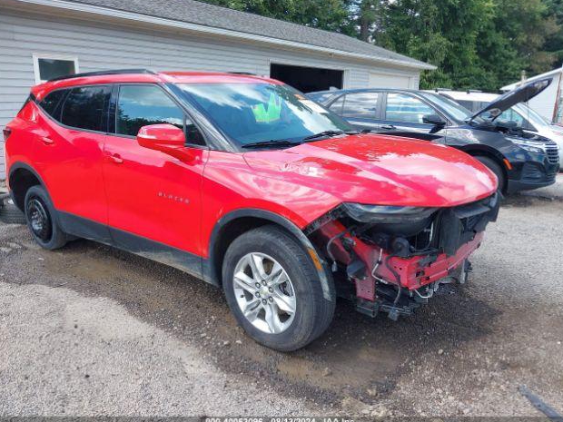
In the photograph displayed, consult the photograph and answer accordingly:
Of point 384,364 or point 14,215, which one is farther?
point 14,215

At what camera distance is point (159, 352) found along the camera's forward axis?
3178 mm

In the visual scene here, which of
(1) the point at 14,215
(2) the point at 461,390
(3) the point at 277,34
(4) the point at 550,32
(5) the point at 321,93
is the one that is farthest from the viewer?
(4) the point at 550,32

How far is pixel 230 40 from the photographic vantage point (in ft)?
40.7

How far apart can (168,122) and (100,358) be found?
70.2 inches

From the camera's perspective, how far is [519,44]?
37.0 meters

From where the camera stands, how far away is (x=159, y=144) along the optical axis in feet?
10.9

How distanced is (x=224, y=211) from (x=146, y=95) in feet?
4.46

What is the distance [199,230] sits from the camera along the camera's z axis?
338cm

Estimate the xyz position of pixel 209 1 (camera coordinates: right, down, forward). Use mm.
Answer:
(-3309, -9618, 21198)

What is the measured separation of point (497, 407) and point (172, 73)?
334 cm

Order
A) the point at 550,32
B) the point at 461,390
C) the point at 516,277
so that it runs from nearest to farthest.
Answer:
the point at 461,390 < the point at 516,277 < the point at 550,32

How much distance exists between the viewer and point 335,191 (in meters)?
2.74

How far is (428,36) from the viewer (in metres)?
29.4

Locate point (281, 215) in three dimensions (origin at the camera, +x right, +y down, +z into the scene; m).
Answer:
(0.00, 0.03, 2.88)

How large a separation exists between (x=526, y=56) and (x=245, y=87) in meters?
41.1

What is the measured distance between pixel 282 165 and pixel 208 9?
13096 millimetres

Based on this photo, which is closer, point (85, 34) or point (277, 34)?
point (85, 34)

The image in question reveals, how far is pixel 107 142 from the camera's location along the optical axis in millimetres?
3981

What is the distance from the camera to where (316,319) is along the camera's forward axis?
286 centimetres

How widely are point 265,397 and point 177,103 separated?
2.21 m

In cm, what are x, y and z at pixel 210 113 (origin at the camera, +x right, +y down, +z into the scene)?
(-53, -73, 345)

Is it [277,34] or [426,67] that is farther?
[426,67]
